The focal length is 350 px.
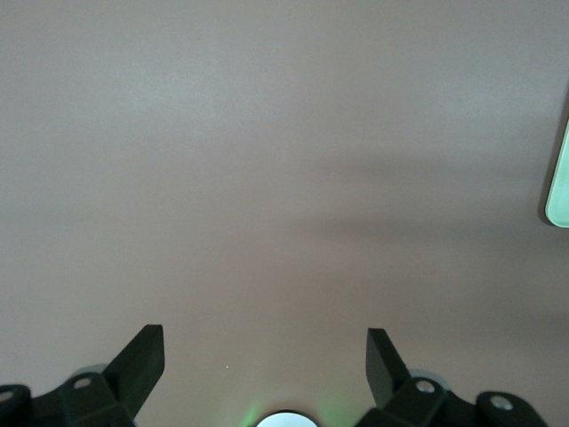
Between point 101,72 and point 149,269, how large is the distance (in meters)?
0.342

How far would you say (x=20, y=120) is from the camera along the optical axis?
1.869ft

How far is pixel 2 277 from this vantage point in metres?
0.642

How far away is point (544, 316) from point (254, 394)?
1.883ft

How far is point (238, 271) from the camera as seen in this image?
0.628 metres

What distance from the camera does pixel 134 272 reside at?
0.633 m

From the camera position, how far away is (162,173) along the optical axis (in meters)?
0.587

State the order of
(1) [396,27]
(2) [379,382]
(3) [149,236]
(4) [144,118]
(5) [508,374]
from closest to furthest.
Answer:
(2) [379,382], (1) [396,27], (4) [144,118], (3) [149,236], (5) [508,374]

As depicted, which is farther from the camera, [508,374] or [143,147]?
[508,374]

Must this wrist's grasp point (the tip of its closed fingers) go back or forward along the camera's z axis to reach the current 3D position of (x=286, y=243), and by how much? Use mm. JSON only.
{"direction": "forward", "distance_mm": 448}

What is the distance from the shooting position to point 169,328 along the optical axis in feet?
2.168

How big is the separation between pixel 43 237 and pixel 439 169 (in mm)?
710

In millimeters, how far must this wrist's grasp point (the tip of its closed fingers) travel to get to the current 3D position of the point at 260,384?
591

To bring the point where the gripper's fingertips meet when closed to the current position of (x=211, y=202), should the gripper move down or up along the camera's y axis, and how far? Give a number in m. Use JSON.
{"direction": "up", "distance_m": 0.088}

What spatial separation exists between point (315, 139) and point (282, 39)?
0.160m

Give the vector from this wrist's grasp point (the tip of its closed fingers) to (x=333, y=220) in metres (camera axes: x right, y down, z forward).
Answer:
(0.091, -0.057, 0.435)

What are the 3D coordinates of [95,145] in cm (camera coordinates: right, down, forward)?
(-32.3, -12.1, 57.7)

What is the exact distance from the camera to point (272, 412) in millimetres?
702

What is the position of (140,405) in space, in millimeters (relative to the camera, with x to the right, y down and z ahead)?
(-57, 72, 131)

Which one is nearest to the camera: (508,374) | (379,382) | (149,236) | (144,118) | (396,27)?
(379,382)

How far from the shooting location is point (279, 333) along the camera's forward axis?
65.7cm

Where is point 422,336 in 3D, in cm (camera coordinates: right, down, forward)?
(25.7, 22.7, 65.1)

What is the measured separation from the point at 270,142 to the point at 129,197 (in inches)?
10.44

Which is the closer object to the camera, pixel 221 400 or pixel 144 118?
pixel 144 118

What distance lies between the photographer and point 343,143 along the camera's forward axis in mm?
567

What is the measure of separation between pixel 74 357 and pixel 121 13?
63.6cm
